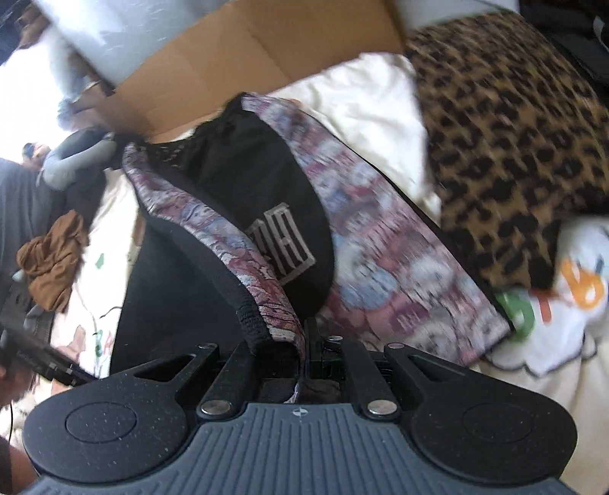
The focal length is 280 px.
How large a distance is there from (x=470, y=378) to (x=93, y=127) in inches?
43.77

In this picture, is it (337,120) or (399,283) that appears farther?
(337,120)

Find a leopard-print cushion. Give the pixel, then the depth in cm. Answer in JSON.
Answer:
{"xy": [514, 152], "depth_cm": 15.9}

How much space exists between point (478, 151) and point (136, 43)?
2.503 ft

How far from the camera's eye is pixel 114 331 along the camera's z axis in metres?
0.345

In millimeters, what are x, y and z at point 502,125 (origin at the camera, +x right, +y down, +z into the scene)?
(156, -103, 161)

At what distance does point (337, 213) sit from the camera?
0.824 feet

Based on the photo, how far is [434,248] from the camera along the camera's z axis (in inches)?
7.46

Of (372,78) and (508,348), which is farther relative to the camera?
(372,78)

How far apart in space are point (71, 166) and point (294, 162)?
0.714 m

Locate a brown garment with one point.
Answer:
(53, 263)

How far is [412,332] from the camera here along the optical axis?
7.06 inches

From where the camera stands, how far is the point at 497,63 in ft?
0.531

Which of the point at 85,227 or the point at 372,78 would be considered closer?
the point at 372,78

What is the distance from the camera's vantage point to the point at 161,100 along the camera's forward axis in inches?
23.66

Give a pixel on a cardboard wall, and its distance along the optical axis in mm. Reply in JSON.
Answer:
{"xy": [247, 65], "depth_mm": 448}

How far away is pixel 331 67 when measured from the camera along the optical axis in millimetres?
399

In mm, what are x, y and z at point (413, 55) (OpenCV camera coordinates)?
(117, -212, 222)

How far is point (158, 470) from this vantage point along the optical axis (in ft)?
0.113

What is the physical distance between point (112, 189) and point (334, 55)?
23.81 inches
